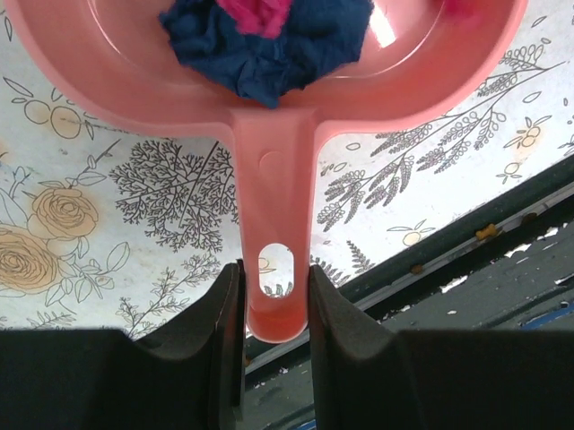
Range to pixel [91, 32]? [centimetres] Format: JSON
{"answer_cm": 12.0}
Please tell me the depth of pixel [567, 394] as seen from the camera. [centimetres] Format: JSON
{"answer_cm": 3.1}
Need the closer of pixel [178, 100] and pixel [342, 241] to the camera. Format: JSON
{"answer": "pixel [178, 100]"}
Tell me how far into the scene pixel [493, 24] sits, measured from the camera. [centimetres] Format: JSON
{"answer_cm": 10.9}
